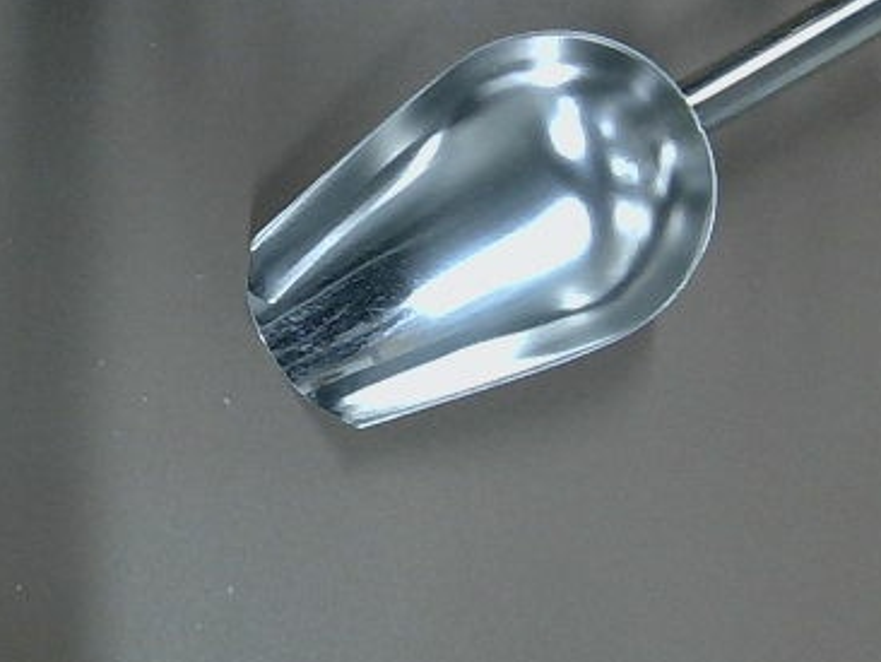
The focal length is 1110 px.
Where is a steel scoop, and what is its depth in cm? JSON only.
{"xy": [487, 225], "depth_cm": 34.9}
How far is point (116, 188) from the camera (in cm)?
37.2
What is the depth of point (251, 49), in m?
0.373
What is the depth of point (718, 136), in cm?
38.0
